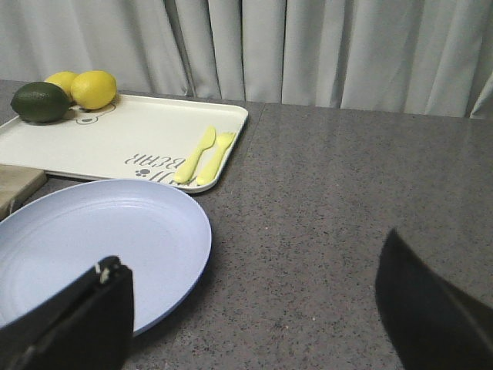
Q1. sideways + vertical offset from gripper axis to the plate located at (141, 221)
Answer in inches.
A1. Move 5 inches left and 5 inches down.

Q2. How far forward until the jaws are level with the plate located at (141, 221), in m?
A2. I'd say 0.29 meters.

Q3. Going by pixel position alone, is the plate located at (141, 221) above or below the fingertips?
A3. The plate located at (141, 221) appears above the fingertips in the image.

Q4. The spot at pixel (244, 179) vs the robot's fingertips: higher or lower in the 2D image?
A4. The spot at pixel (244, 179) is higher in the 2D image.

